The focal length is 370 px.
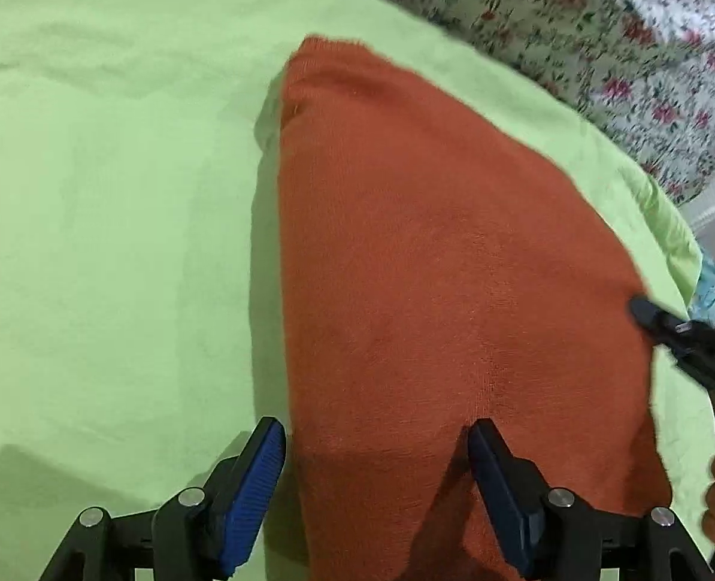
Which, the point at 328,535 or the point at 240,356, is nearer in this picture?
the point at 328,535

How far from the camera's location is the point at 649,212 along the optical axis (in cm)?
46.6

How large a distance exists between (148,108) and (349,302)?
0.14 m

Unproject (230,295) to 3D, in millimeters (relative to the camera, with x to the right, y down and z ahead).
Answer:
(-51, 1, 143)

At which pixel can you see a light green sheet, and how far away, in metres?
(84,225), 0.121 metres

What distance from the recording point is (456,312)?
13.5cm

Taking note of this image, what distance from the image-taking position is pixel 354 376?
115mm

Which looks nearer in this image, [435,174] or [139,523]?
[139,523]

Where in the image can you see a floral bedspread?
(593, 34)

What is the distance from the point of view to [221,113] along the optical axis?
16.6cm

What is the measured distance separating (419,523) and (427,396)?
42 mm

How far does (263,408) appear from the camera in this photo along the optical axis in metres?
0.13

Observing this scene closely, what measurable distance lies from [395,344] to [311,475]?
0.05 metres

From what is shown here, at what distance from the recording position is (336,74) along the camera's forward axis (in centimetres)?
17.1

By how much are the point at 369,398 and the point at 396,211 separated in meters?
0.07

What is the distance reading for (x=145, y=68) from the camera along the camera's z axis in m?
0.15

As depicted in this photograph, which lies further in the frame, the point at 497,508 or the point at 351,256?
the point at 351,256

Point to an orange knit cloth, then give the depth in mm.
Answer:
[444,285], 137 mm

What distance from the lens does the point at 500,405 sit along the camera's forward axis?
0.424ft

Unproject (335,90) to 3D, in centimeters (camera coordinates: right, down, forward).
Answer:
(-1.3, -10.1, 16.8)
